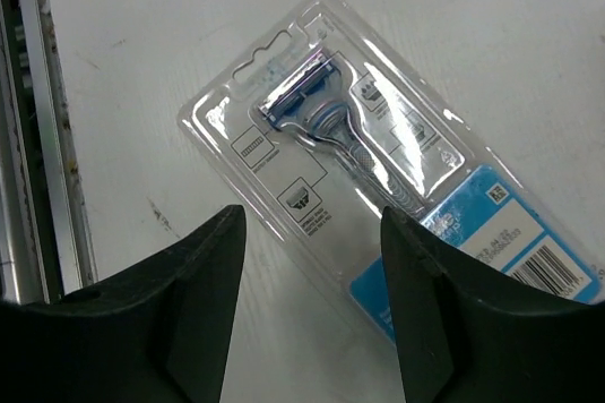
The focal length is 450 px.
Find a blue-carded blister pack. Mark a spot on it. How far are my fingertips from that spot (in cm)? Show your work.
Where the fingertips would meet: at (304, 208), depth ≈ 14.9 cm
Blue-carded blister pack: at (321, 126), depth ≈ 21.7 cm
Ahead = object depth − fingertip depth = 21.7 − 14.9 = 6.8 cm
Right of the fingertips ≈ 0.7 cm
Down from the fingertips ≈ -3.1 cm
Distance = √(ahead² + right² + down²) = √(6.8² + 0.7² + (-3.1)²) = 7.5 cm
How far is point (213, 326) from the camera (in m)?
0.104
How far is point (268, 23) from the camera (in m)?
0.226
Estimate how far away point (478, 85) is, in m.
0.214
